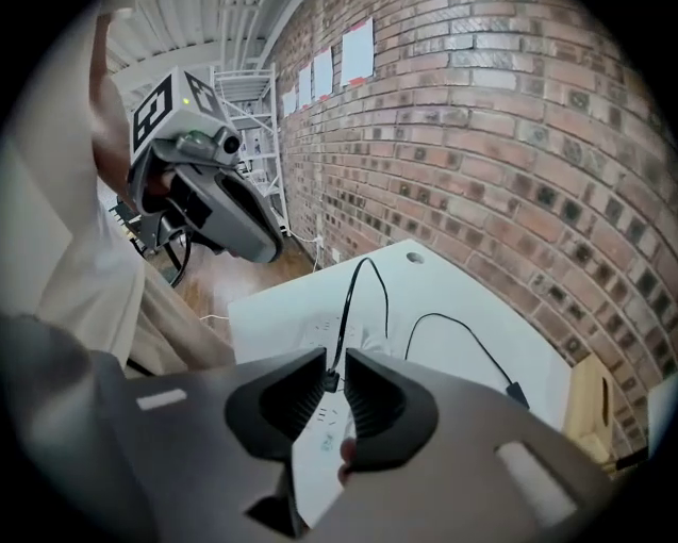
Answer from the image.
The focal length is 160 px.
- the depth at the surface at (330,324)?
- It's about 25.7 centimeters away.
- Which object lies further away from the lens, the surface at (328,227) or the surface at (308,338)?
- The surface at (328,227), I'd say.
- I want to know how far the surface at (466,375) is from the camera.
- The depth is 20.4 centimeters.
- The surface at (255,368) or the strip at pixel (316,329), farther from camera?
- The strip at pixel (316,329).
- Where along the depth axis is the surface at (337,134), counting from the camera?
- 65.5 centimeters from the camera.
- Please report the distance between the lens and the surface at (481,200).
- Somewhere near 30.9 centimeters.
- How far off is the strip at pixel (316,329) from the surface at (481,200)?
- Straight line: 48.8 centimeters.
